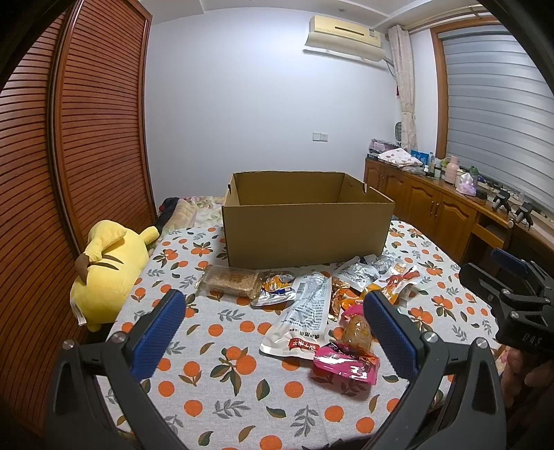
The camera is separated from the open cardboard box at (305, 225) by 13 inches.
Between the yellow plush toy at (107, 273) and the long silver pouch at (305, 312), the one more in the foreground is the long silver pouch.
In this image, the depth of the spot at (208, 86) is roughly 66 inches.
